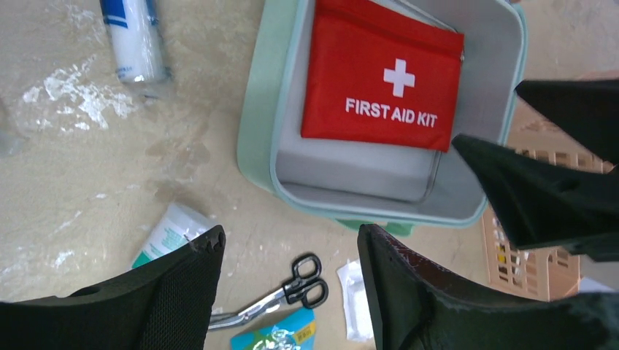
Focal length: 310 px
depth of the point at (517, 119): 42 cm
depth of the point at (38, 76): 21 cm
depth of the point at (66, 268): 23 cm
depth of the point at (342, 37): 28 cm
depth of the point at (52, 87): 21 cm
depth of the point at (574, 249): 17 cm
